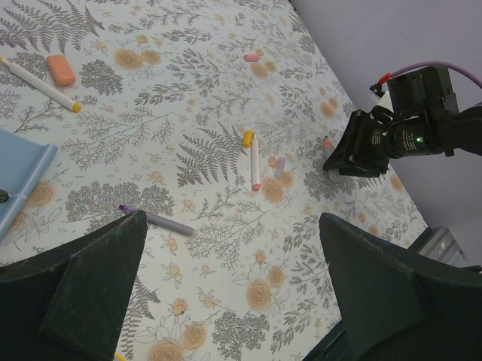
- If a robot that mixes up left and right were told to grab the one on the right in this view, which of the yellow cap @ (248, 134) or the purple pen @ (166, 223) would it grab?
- the purple pen
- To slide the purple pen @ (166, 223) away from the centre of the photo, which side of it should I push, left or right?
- right
